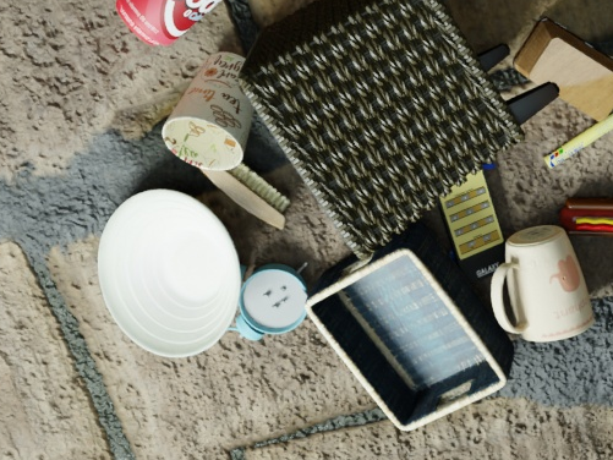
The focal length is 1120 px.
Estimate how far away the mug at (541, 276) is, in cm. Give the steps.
Opposite edges: (541, 224), (541, 342)
Real size across the view ≈ 12.2 cm
Size in the image = 342 - 224 = 118 px
Distance from the camera = focal length · real size / size in the image = 1120 · 12.2 / 118 = 115.8 cm
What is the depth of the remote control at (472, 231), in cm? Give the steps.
Opposite edges: (461, 183), (489, 276)
Real size across the view ≈ 10.3 cm
Size in the image = √((489 - 461)² + (276 - 183)²) = 97 px
Distance from the camera = focal length · real size / size in the image = 1120 · 10.3 / 97 = 118.9 cm
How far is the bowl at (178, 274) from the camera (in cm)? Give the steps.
Opposite edges: (168, 189), (168, 358)
Real size across the view ≈ 17.7 cm
Size in the image = 358 - 189 = 169 px
Distance from the camera = focal length · real size / size in the image = 1120 · 17.7 / 169 = 117.3 cm
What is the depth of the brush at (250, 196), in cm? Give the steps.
Opposite edges: (203, 169), (281, 229)
Real size across the view ≈ 10.3 cm
Size in the image = √((281 - 203)² + (229 - 169)²) = 98 px
Distance from the camera = focal length · real size / size in the image = 1120 · 10.3 / 98 = 117.7 cm
